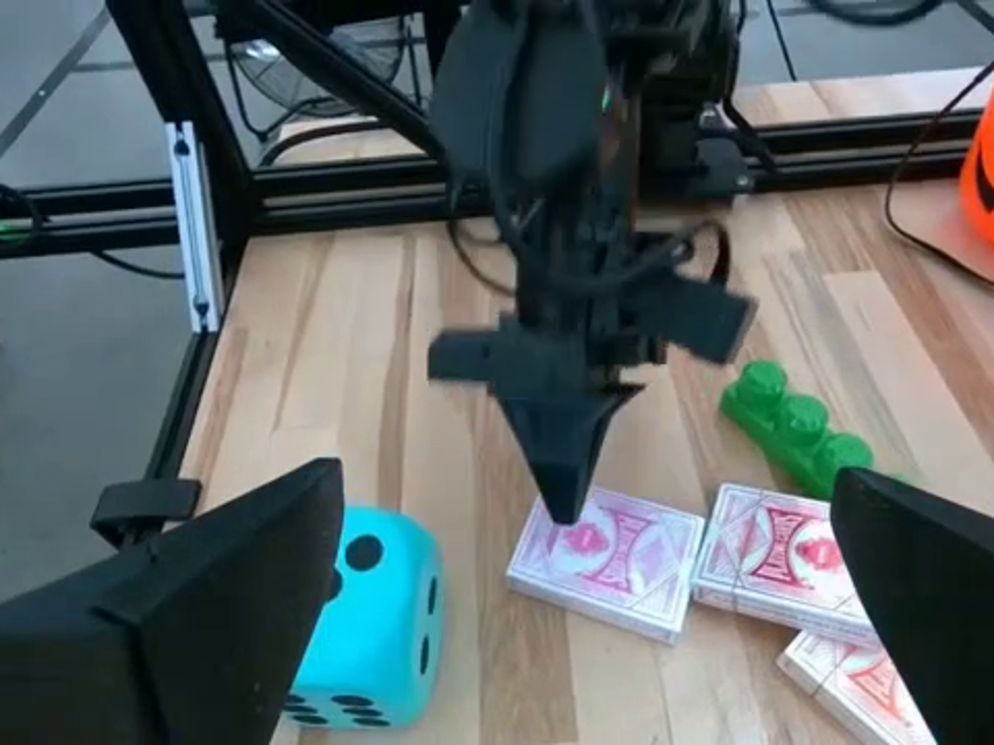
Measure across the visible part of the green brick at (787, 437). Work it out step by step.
True span ≈ 4.4 cm
Endpoints: (768, 458), (821, 402)
Span in pixels = √((821 - 768)² + (458 - 402)²) = 77 px
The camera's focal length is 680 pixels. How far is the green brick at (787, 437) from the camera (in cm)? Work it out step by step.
Distance from the camera = focal length · true span / span in pixels = 680 · 4.4 / 77 = 38.9 cm
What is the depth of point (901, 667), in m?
0.091
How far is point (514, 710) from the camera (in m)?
0.324
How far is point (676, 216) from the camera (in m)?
0.557
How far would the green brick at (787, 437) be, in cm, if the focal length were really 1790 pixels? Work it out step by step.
Distance from the camera = focal length · true span / span in pixels = 1790 · 4.4 / 77 = 102.3 cm
